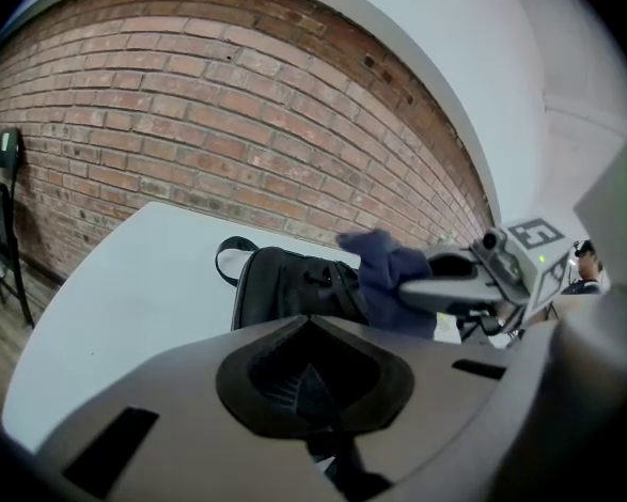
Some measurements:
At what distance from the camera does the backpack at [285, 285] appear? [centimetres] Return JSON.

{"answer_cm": 20.8}

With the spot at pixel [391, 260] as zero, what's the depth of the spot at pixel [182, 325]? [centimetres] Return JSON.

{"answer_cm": 5.8}

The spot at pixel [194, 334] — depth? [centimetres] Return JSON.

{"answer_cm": 19.3}

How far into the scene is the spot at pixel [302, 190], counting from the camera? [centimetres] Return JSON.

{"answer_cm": 48.0}

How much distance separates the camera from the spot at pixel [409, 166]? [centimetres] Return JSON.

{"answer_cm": 52.7}

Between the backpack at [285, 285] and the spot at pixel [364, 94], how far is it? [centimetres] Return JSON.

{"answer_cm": 55.9}

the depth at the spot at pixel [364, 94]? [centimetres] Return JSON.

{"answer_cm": 34.3}

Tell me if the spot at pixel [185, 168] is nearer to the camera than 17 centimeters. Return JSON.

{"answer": false}

